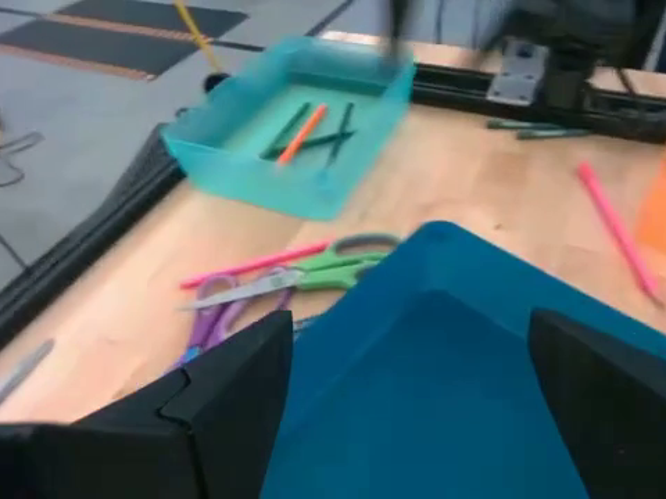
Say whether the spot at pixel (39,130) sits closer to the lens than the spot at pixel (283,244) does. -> no
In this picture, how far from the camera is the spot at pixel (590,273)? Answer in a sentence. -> The depth is 35.9 cm.
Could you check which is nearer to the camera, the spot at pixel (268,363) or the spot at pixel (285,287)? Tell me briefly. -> The spot at pixel (268,363), it seems.
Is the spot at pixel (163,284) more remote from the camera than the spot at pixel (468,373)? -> yes
